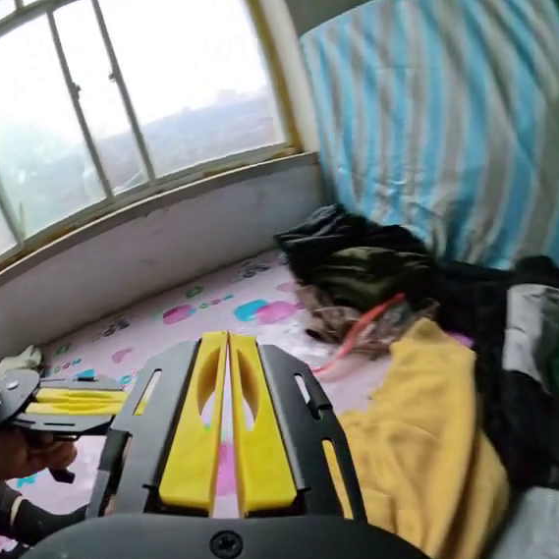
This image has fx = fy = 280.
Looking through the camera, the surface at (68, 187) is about 4 feet away.
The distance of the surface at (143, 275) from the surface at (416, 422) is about 4 feet.
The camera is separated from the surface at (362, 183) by 4 feet.
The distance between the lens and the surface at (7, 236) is 3 feet.
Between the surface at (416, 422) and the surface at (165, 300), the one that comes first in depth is the surface at (416, 422).
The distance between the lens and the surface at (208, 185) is 4 feet.
